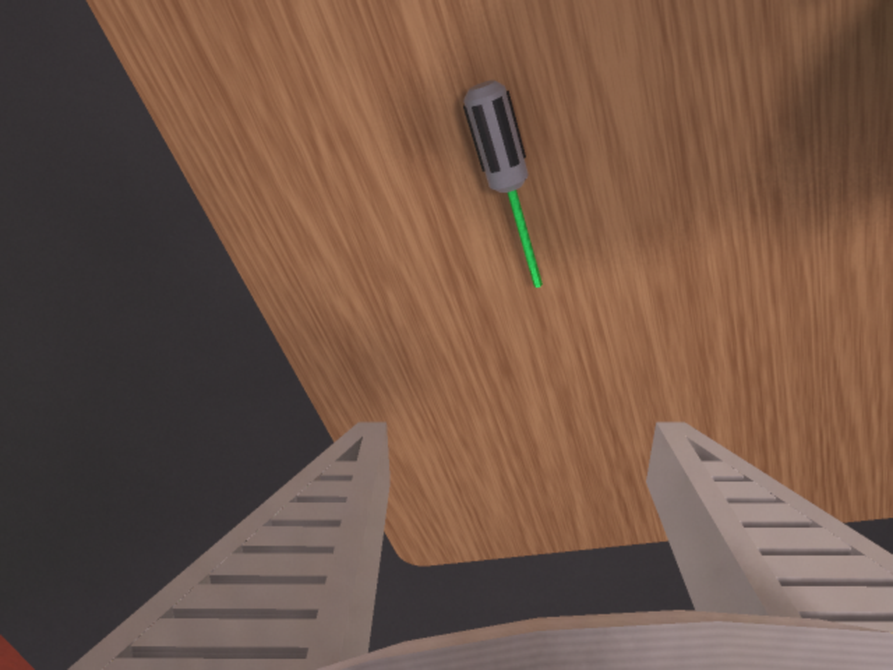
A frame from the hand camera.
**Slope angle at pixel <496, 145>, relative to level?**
8 degrees.

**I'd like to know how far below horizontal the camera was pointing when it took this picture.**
56 degrees.

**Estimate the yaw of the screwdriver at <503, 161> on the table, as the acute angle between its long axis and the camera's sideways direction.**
72 degrees.

